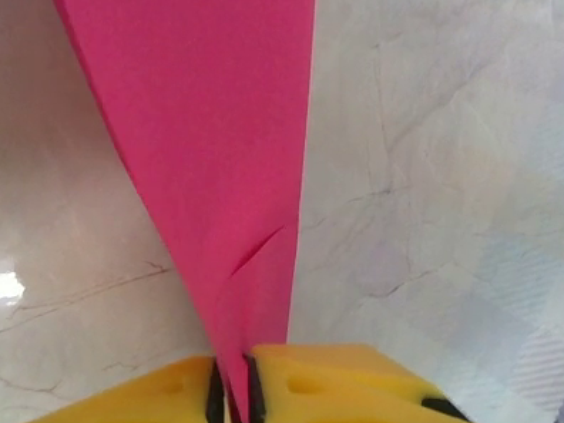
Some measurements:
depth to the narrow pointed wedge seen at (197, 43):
121 mm.
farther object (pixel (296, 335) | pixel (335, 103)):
Pixel (296, 335).
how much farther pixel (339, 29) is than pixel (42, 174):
45 mm.
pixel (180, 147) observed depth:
129 mm.
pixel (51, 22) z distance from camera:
99 mm.
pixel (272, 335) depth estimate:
185 mm.
